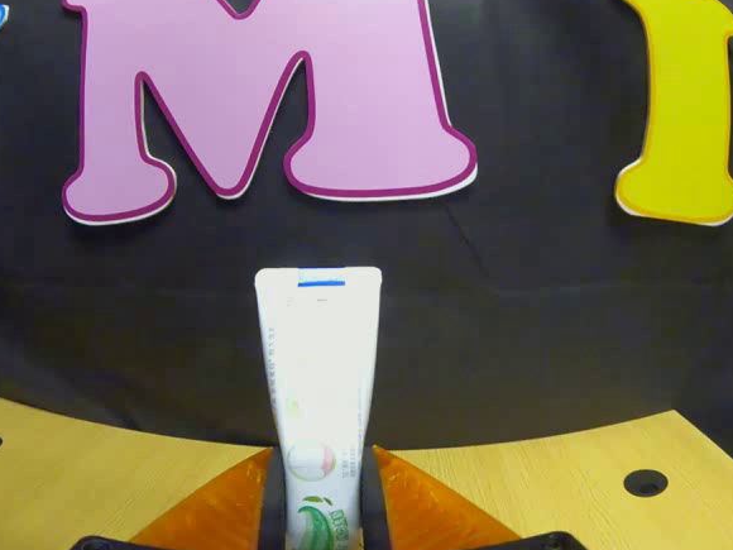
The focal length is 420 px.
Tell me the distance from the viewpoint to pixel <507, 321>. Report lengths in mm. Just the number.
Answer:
362
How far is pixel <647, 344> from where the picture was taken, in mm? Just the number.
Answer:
375
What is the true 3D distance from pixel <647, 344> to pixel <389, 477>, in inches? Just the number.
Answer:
16.1
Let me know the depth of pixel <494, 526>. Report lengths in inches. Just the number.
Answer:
3.3
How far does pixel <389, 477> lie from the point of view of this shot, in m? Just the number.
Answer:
0.114
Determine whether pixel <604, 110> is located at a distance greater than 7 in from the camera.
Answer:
Yep
